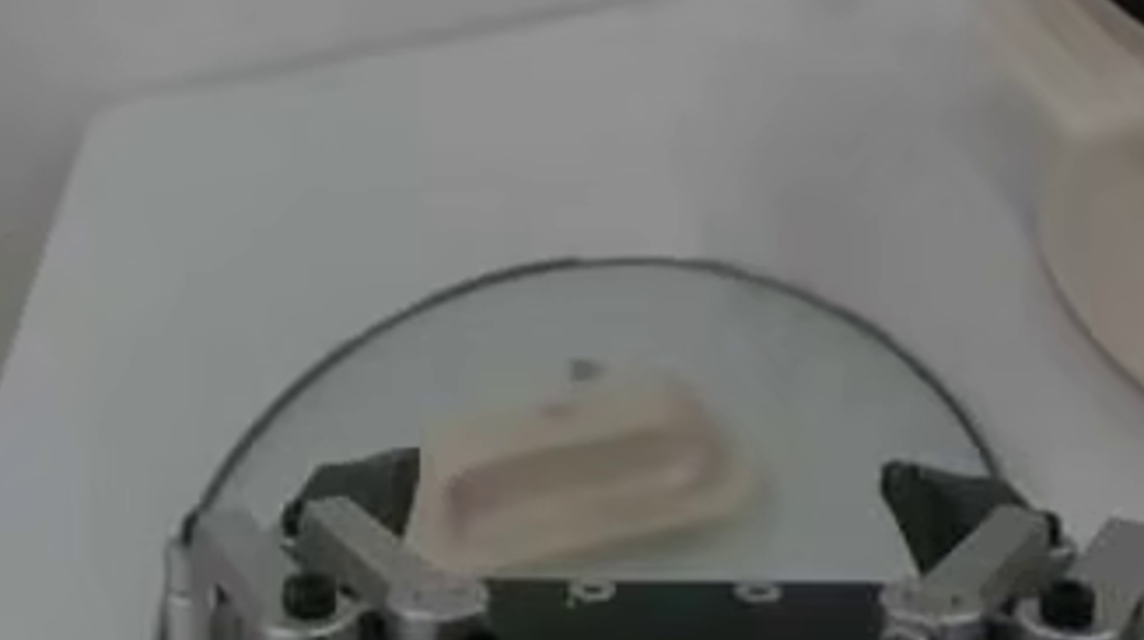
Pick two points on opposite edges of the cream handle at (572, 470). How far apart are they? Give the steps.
Real size ≈ 4.8 cm
Endpoints: (556, 399), (590, 545)
Size in pixels = √((590 - 556)² + (545 - 399)²) = 150 px
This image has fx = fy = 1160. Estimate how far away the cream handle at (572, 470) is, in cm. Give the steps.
Distance from the camera = focal length × real size / size in pixels = 1160 × 4.8 / 150 = 37.1 cm
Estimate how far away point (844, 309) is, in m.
0.455
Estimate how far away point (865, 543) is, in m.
0.370
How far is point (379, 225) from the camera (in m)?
0.529
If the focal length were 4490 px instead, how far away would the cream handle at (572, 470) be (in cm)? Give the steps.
Distance from the camera = focal length × real size / size in pixels = 4490 × 4.8 / 150 = 143.7 cm
